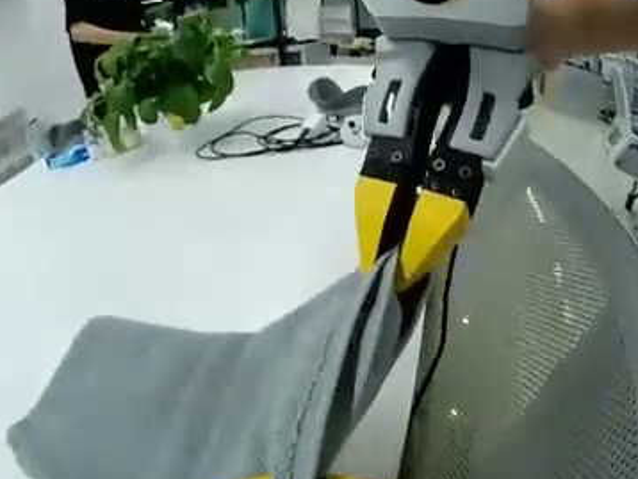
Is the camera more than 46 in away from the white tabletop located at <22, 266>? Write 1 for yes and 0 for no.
0
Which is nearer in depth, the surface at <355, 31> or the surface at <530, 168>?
surface at <530, 168>
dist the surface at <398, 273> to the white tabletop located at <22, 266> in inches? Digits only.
23.2
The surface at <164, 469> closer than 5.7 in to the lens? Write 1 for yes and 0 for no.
0
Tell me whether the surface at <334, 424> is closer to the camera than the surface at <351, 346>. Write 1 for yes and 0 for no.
1
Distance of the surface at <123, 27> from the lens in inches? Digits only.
53.4
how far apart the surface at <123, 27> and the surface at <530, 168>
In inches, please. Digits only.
69.0
